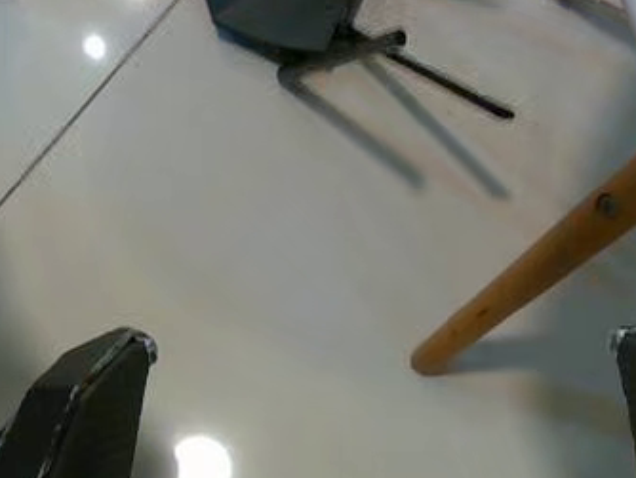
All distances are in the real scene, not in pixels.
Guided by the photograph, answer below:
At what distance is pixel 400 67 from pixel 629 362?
660 mm

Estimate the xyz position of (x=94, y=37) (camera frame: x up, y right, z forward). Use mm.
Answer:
(190, -212, 748)

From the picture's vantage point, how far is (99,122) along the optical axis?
703mm

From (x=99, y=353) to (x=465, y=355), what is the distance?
531 millimetres

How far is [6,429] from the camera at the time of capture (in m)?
0.079

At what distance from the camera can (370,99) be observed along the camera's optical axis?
28.41 inches

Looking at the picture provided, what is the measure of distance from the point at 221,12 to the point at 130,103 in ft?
0.413

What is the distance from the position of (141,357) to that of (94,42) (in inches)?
27.50

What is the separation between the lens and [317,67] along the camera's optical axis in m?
0.735

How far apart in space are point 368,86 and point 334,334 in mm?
251

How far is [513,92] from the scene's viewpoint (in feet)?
2.359

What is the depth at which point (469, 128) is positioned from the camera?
0.704 meters

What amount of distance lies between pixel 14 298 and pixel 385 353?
0.299 meters

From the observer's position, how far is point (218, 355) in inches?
23.46

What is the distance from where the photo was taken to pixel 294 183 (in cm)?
67.5

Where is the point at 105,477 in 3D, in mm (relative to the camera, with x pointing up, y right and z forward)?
(-27, -24, 87)

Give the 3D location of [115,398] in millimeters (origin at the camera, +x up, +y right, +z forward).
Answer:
(-19, -24, 92)

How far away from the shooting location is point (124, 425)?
0.096m
